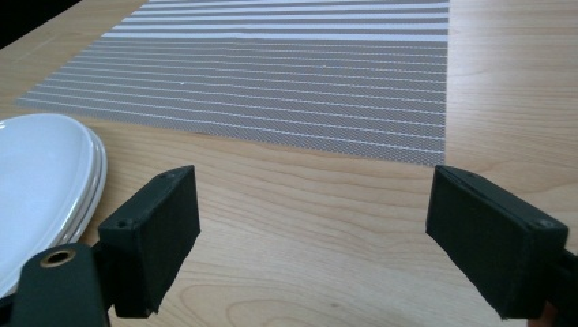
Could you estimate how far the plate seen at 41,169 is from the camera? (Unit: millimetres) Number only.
233
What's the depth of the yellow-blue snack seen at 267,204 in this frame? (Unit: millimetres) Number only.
not found
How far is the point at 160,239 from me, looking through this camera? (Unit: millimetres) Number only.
71
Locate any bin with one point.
no bin in this image
